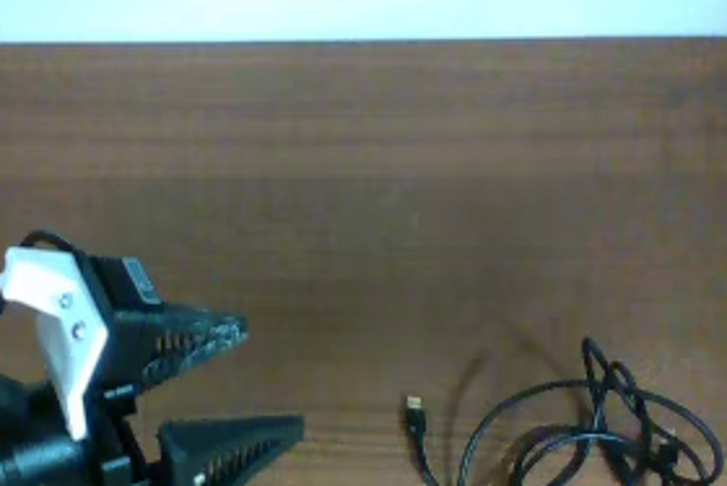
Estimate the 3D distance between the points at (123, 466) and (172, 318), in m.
0.102
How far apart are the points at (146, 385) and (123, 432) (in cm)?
4.2
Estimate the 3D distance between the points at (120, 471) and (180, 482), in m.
0.027
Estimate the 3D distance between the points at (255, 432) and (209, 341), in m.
0.082
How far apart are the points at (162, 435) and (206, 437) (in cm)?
2.0
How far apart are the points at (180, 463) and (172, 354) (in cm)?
11.1
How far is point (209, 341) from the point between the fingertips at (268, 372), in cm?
4.1
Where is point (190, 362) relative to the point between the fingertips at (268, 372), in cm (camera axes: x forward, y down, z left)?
2.7, -0.6, 4.0
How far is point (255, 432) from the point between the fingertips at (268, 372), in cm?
5.2
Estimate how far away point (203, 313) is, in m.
0.591
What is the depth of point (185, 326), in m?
0.590
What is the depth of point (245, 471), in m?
0.557
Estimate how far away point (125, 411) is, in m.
0.545
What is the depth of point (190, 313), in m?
0.588
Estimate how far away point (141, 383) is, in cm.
61.0
